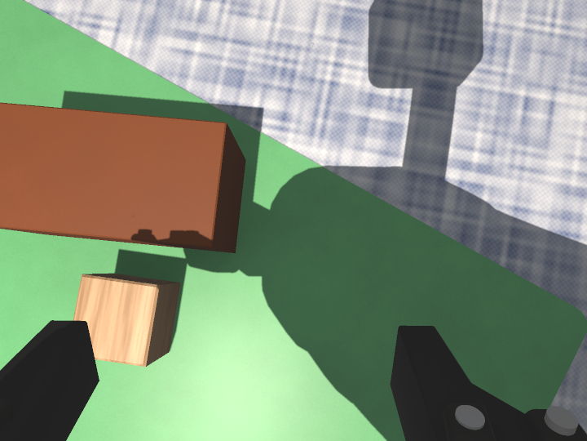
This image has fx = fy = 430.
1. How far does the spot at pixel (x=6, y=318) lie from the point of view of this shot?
From the viewpoint of this photo, the spot at pixel (x=6, y=318) is 21.6 centimetres away.
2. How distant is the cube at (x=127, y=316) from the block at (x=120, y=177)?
In the real scene, the block at (x=120, y=177) and the cube at (x=127, y=316) are separated by 5.9 centimetres, point to point.
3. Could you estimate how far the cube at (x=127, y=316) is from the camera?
The depth of the cube at (x=127, y=316) is 18.1 centimetres.
